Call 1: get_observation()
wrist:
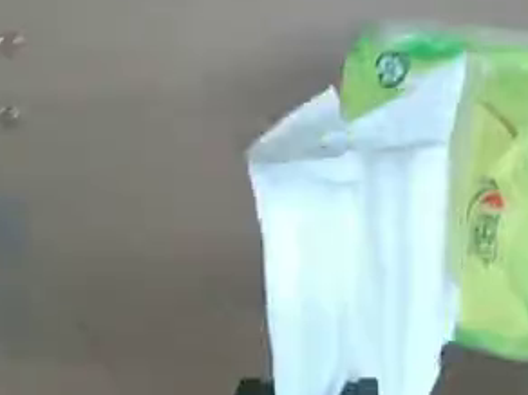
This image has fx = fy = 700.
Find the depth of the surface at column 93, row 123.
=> The depth is 0.364 metres.
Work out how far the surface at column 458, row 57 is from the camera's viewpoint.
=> Roughly 0.250 metres from the viewpoint.
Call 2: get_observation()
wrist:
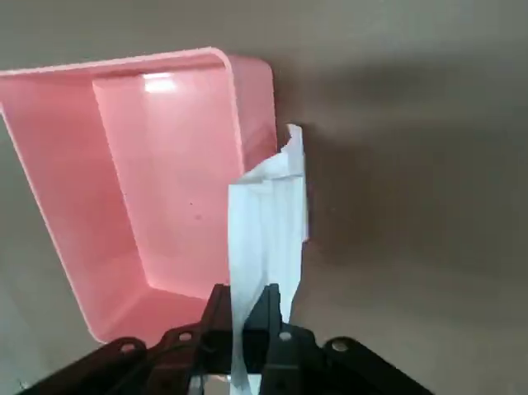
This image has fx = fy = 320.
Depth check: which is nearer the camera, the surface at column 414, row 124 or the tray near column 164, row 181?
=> The surface at column 414, row 124 is closer.
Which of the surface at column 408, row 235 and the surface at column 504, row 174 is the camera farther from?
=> My answer is the surface at column 408, row 235.
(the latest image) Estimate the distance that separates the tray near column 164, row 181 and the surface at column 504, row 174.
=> 0.343 metres
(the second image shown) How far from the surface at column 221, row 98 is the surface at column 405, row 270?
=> My estimate is 0.255 metres.
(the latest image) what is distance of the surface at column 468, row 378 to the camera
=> 0.351 metres, roughly.
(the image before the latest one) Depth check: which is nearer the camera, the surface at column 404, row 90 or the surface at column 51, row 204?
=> Going with the surface at column 404, row 90.
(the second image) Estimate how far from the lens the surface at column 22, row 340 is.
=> It's 0.734 metres away.
